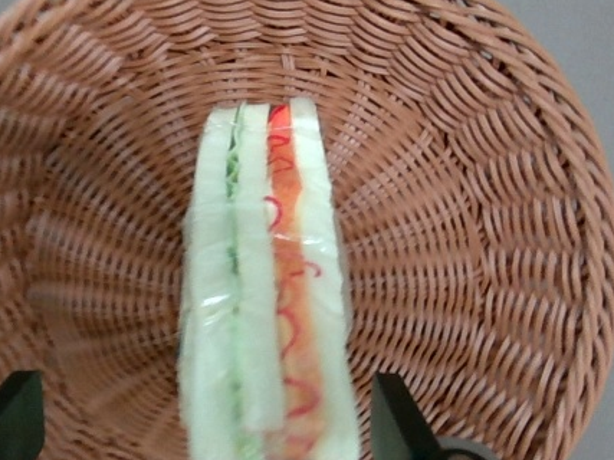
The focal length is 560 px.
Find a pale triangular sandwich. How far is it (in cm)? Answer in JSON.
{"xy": [263, 298], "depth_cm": 17.5}
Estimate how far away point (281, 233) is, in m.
0.191
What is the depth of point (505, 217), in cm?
24.8
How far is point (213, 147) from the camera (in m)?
0.224
